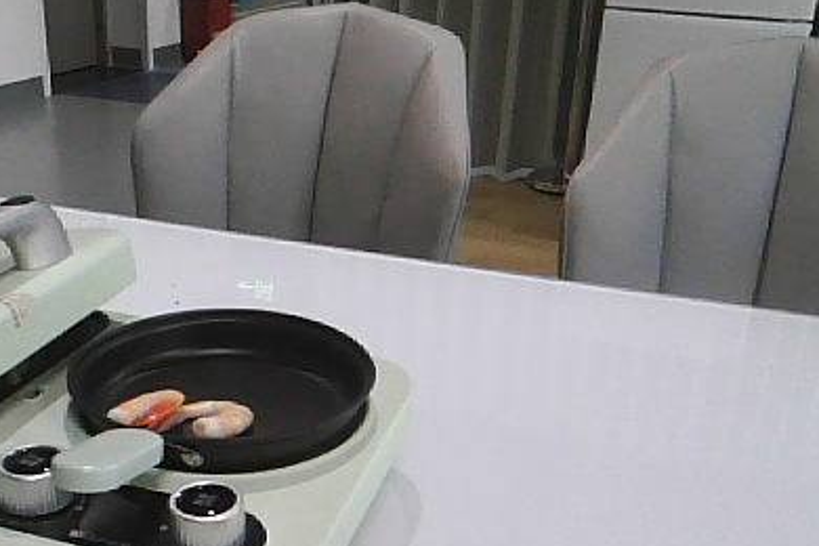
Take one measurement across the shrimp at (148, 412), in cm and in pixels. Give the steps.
True span ≈ 3.4 cm
Endpoints: (115, 421), (179, 405)
Span in pixels = √((179 - 115)² + (421 - 405)²) = 66 px
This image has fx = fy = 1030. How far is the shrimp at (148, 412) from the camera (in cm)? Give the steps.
Depth = focal length · true span / span in pixels = 1030 · 3.4 / 66 = 53.1 cm
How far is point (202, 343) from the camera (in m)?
0.622
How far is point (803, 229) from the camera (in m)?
1.242
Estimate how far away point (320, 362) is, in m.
0.603
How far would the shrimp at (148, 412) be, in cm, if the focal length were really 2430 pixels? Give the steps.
Depth = focal length · true span / span in pixels = 2430 · 3.4 / 66 = 125.2 cm
